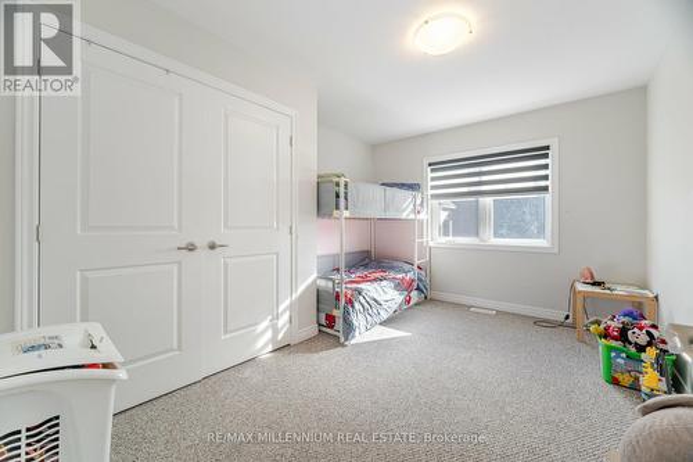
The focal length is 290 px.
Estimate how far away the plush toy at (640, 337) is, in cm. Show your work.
Edge pixels: (623, 338), (657, 338)
Physical span ≈ 21.6 cm
Span in the image = 657 − 623 = 34 px
Depth = focal length × physical span ÷ span in the image = 290 × 21.6 ÷ 34 = 184.2 cm
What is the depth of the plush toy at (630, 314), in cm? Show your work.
Edge pixels: (618, 312), (644, 318)
Physical span ≈ 20.8 cm
Span in the image = √((644 − 618)² + (318 − 312)²) = 27 px
Depth = focal length × physical span ÷ span in the image = 290 × 20.8 ÷ 27 = 223.4 cm
